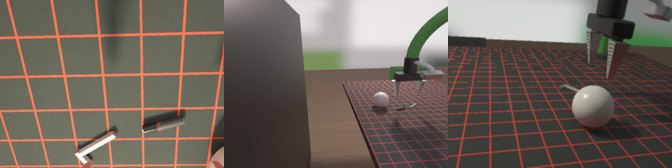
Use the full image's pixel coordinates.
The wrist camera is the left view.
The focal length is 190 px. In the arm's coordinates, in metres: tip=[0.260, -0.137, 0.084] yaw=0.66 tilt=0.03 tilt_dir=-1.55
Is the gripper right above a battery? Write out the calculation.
Battery: pixel (163, 125)
Going straight down, the gripper lands at: (147, 117)
Gap right in the picture ≈ 0.016 m
Gap up in the picture ≈ -0.002 m
Picture right, in the arm's axes = (cos(yaw), sin(yaw)) = (cos(0.66), sin(0.66)) = (0.790, 0.613)
Picture up, in the arm's axes = (-sin(yaw), cos(yaw)) = (-0.613, 0.790)
Move = gap right * picture right + gap up * picture up = 0.016 * (0.790, 0.613) + (-0.002) * (-0.613, 0.790) = (0.014, 0.008) m
Target = tip + move = (0.260, -0.137) + (0.014, 0.008) = (0.274, -0.129) m
Length of the move = sqrt(0.014^2 + 0.008^2) = 0.016 m
Lined up (within 0.02 m)? 0.016 < 0.02, so yes
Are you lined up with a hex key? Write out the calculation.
Hex key: pixel (94, 146)
Going straight down, the gripper lands at: (147, 117)
Gap right in the picture ≈ -0.060 m
Gap up in the picture ≈ -0.032 m
Picture right, in the arm's axes = (cos(yaw), sin(yaw)) = (cos(0.66), sin(0.66)) = (0.790, 0.613)
Picture up, in the arm's axes = (-sin(yaw), cos(yaw)) = (-0.613, 0.790)
Move = gap right * picture right + gap up * picture up = -0.060 * (0.790, 0.613) + (-0.032) * (-0.613, 0.790) = (-0.028, -0.062) m
Target = tip + move = (0.260, -0.137) + (-0.028, -0.062) = (0.232, -0.199) m
Length of the move = sqrt((-0.028)^2 + (-0.062)^2) = 0.068 m
Lined up (within 0.02 m)? 0.068 >= 0.02, so no
